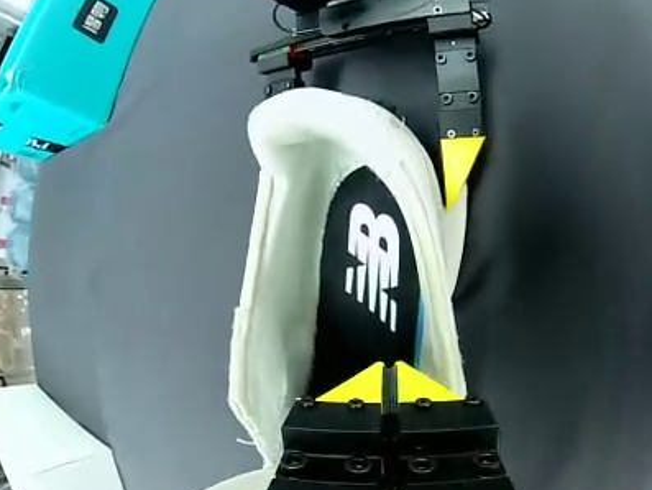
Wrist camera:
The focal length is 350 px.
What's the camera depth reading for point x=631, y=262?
approx. 14.1 centimetres
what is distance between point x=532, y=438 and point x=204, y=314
approx. 24.4 centimetres
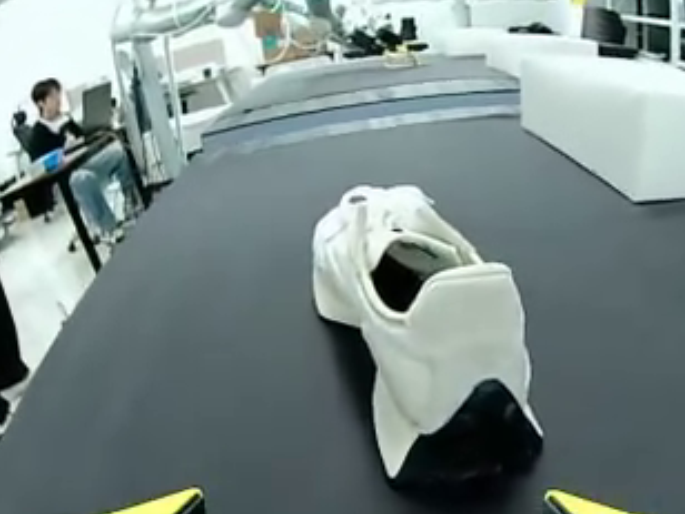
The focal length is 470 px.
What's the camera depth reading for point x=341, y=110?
approx. 127.2 centimetres
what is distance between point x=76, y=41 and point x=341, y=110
approx. 454.2 centimetres
